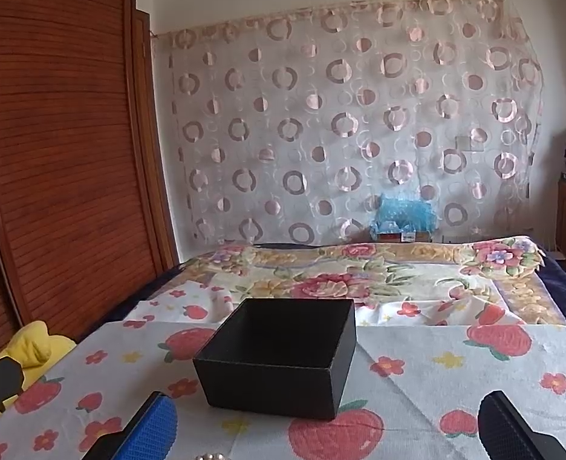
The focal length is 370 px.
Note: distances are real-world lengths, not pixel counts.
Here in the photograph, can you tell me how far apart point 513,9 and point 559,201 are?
1.214 metres

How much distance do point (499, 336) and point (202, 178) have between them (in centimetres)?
223.2

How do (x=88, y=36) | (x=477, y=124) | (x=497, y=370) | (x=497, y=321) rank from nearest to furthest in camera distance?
(x=497, y=370) < (x=497, y=321) < (x=88, y=36) < (x=477, y=124)

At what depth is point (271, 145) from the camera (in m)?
2.233

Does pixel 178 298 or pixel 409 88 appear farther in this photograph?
pixel 409 88

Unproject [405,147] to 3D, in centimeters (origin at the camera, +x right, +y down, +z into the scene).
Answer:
(69.3, -49.7, 205.4)

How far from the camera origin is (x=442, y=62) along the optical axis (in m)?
1.841

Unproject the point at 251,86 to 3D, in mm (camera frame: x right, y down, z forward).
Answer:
(-206, -882, 2171)

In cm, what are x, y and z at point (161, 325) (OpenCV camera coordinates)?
(-18.3, 13.5, 52.0)

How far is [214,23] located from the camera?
212.9 cm

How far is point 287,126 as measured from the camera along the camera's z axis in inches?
85.85

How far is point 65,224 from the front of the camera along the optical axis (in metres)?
1.030

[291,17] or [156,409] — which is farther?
[291,17]

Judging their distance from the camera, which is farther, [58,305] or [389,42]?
[389,42]

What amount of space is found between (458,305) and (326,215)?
4.686ft

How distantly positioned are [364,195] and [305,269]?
3.013 ft

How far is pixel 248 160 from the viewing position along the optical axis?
229.4 cm

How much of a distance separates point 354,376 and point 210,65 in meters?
2.283

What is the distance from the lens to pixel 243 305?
41.8 cm

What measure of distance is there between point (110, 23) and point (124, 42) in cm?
10.9

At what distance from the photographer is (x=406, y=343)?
1.263ft

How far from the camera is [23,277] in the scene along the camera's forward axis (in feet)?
2.771

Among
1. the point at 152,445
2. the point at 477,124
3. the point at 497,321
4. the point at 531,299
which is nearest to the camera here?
the point at 152,445
